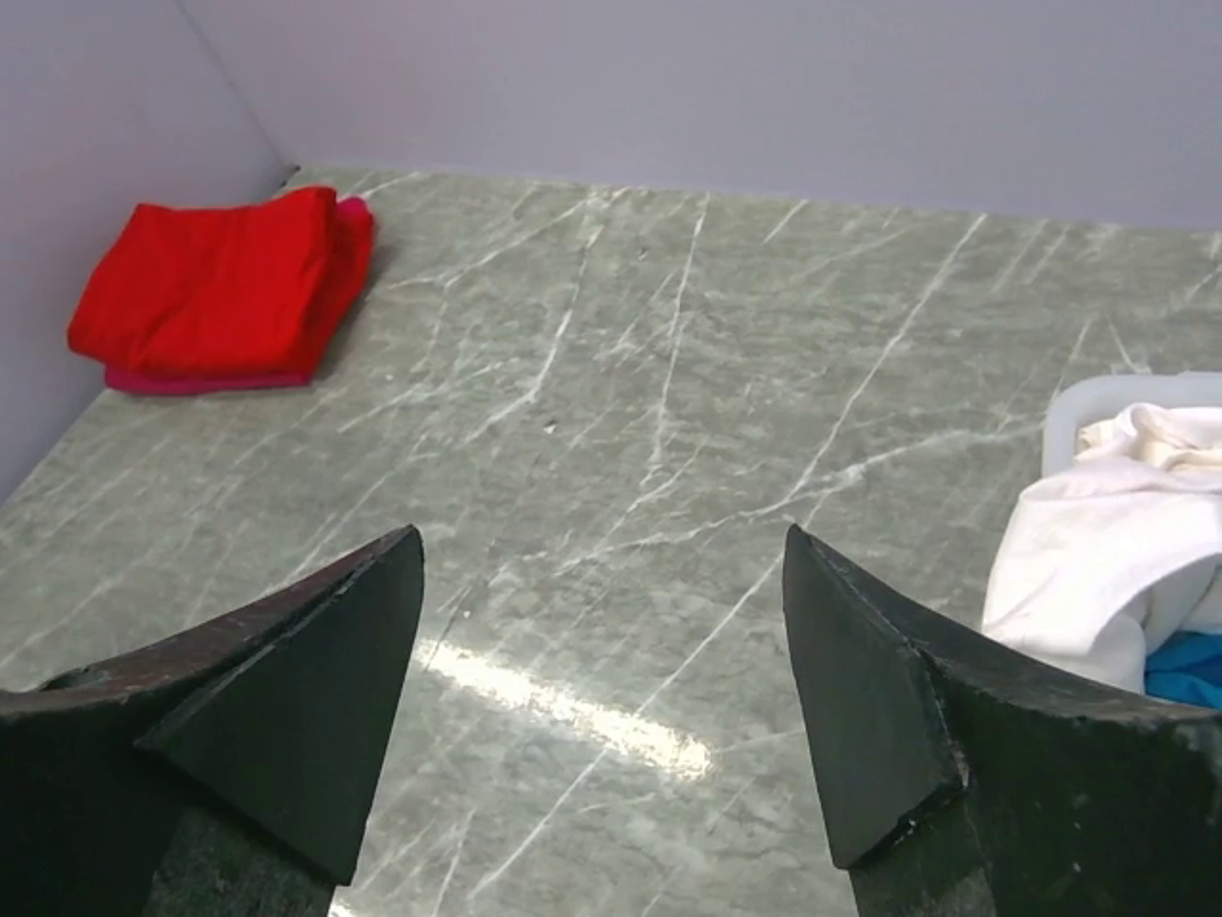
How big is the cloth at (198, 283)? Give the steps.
True size: about 24.9 cm
Edge pixels: (88, 285), (363, 281)
Size in pixels = sqrt((363 - 88)^2 + (285 - 281)^2) = 275 px
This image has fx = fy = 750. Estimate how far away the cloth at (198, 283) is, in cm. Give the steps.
Depth = focal length * true size / size in pixels = 750 * 24.9 / 275 = 67.9 cm
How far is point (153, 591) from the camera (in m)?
0.60
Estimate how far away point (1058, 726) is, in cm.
5.3
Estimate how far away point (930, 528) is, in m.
0.48
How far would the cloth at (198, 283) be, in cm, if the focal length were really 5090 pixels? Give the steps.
Depth = focal length * true size / size in pixels = 5090 * 24.9 / 275 = 460.9 cm
